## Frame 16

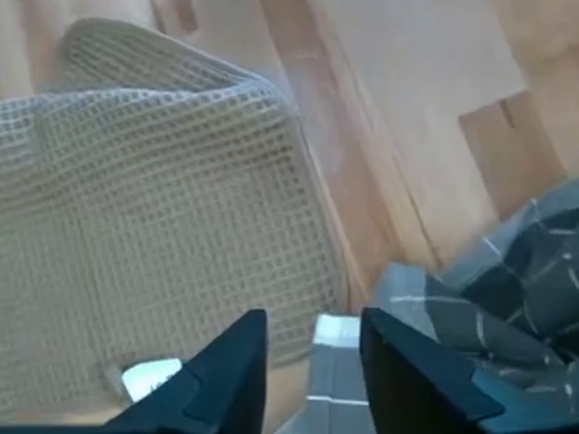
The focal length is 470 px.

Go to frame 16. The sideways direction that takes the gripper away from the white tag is right.
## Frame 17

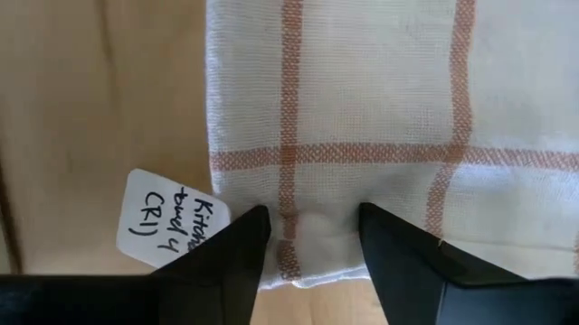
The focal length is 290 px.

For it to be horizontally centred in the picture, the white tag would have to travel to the right.
